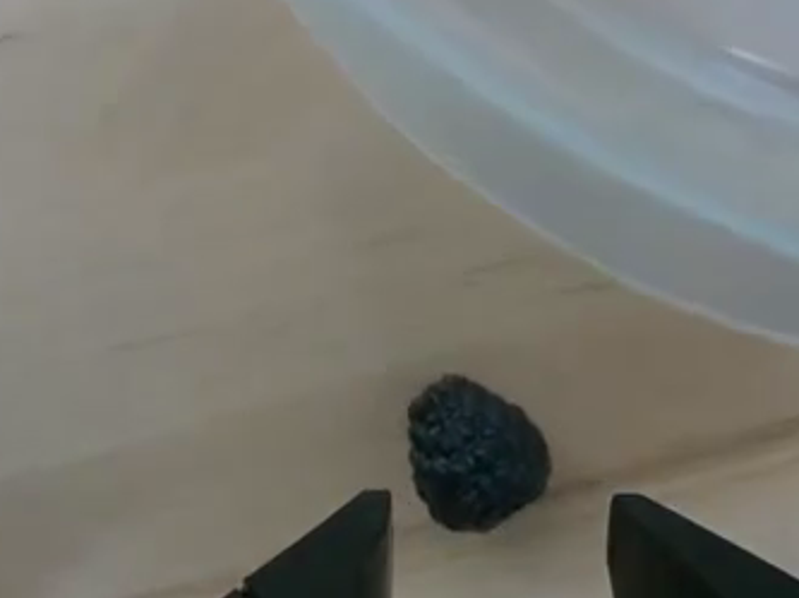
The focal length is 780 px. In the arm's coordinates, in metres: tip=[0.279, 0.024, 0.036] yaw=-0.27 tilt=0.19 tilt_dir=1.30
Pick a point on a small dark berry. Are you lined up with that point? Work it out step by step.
Small dark berry: at (476, 450)
Going straight down, the gripper lands at: (489, 470)
Gap right in the picture ~ -0.002 m
Gap up in the picture ~ 0.004 m
Picture right, in the arm's axes = (cos(yaw), sin(yaw)) = (cos(-0.27), sin(-0.27)) = (0.964, -0.267)
Picture up, in the arm's axes = (-sin(yaw), cos(yaw)) = (0.267, 0.964)
Move = gap right * picture right + gap up * picture up = -0.002 * (0.964, -0.267) + 0.004 * (0.267, 0.964) = (-0.001, 0.004) m
Target = tip + move = (0.279, 0.024) + (-0.001, 0.004) = (0.278, 0.028) m
Distance to move = sqrt((-0.001)**2 + 0.004**2) = 0.004 m
Lined up (within 0.02 m)? 0.004 < 0.02, so yes
